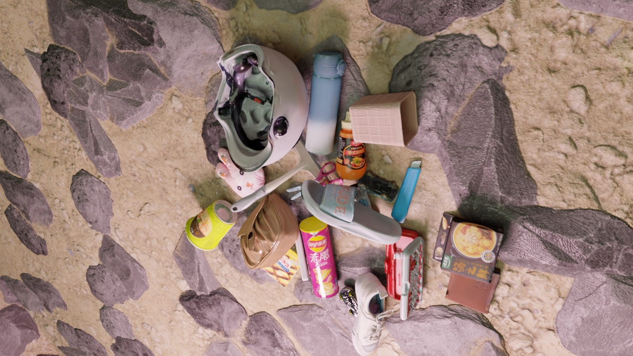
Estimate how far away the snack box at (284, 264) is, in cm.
125.1
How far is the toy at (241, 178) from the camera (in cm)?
116.7
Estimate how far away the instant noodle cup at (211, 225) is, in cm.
126.0
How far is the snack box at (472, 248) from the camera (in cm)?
95.3
